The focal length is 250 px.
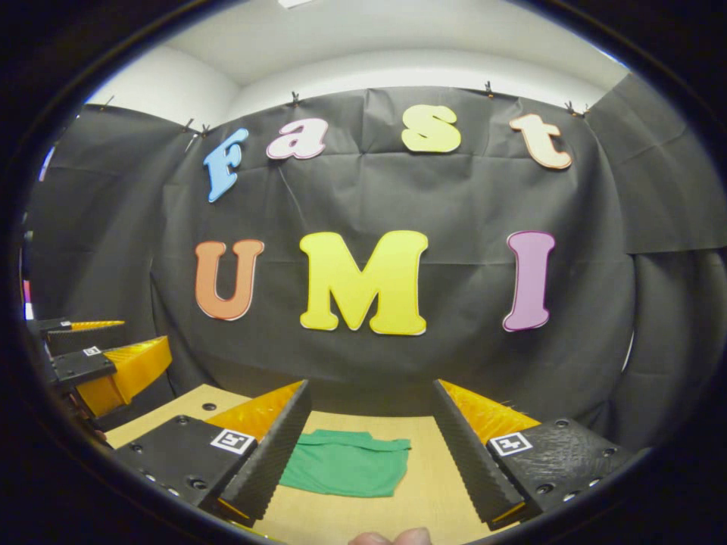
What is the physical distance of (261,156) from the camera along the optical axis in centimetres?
74.8

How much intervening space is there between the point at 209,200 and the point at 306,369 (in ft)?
2.539

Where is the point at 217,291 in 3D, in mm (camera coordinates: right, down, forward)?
(-477, 68, 689)

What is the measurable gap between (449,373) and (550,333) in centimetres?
33.6

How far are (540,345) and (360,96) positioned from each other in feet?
3.972

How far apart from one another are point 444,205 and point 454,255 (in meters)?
0.169

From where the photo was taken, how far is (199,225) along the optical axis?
0.748 m

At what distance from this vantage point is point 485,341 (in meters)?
0.565

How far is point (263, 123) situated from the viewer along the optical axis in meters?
0.785

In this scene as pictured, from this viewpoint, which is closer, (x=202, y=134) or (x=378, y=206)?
(x=378, y=206)

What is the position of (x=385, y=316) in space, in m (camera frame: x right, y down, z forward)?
(0.057, 0.127, 0.615)

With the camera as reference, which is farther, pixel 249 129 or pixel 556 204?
pixel 249 129

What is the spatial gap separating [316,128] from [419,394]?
1080 mm

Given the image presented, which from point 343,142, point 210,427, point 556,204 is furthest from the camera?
point 343,142

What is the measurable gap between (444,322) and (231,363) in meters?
0.679

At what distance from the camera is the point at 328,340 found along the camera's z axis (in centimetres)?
63.4

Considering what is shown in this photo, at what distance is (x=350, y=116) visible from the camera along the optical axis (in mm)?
738

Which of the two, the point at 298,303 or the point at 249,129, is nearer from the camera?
the point at 298,303

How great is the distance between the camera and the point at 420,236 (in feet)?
2.064

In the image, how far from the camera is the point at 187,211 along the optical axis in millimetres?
749

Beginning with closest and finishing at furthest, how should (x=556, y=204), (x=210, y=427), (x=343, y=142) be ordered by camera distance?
1. (x=210, y=427)
2. (x=556, y=204)
3. (x=343, y=142)

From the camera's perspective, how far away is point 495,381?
578 mm

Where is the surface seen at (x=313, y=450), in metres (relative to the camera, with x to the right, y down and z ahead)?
(-0.134, 0.513, 0.448)
